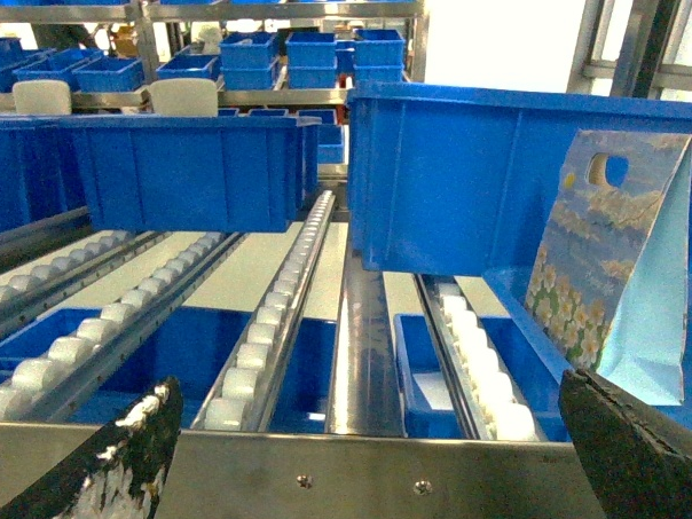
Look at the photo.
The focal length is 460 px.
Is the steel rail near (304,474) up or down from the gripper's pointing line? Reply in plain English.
Shift down.
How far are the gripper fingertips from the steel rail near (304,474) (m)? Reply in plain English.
Approximately 0.142 m.
